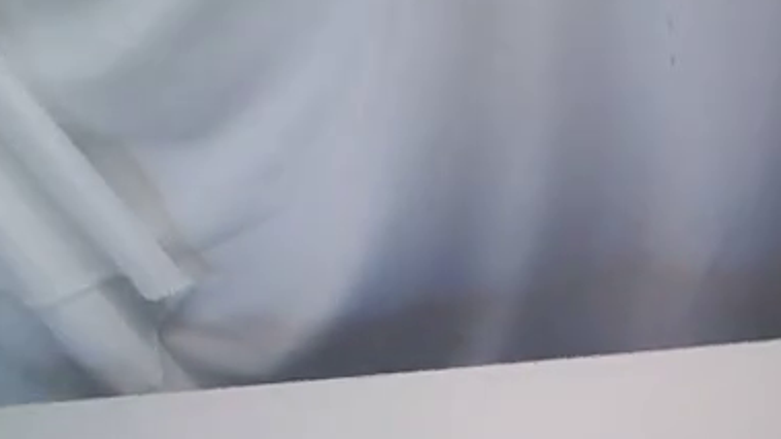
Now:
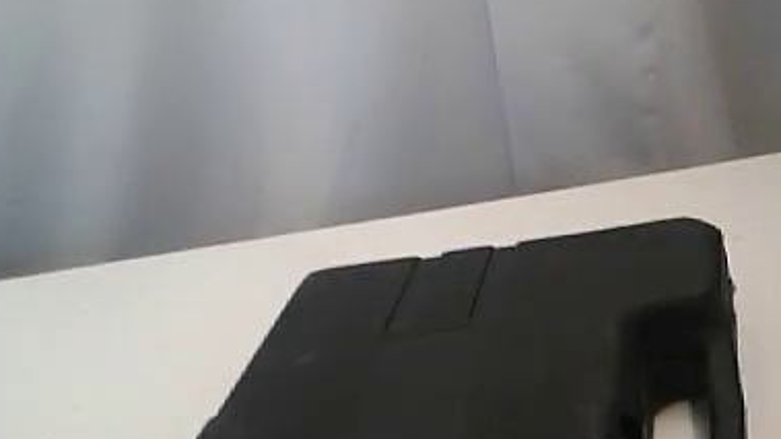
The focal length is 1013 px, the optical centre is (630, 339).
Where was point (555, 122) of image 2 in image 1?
out of view
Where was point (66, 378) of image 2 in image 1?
out of view
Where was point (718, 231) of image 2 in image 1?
out of view
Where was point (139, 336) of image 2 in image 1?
out of view
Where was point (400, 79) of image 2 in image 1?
out of view
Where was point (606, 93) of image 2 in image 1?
out of view
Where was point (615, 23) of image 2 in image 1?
out of view
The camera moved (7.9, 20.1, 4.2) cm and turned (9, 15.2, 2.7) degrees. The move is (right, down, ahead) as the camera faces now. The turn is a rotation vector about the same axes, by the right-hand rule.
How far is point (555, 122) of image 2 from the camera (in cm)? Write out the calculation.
Same point in image 1: out of view, so can't triangulate
Depth by eye ≈ 81.6 cm
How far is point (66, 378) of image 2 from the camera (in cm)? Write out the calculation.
Same point in image 1: out of view, so can't triangulate
Depth by eye ≈ 58.6 cm
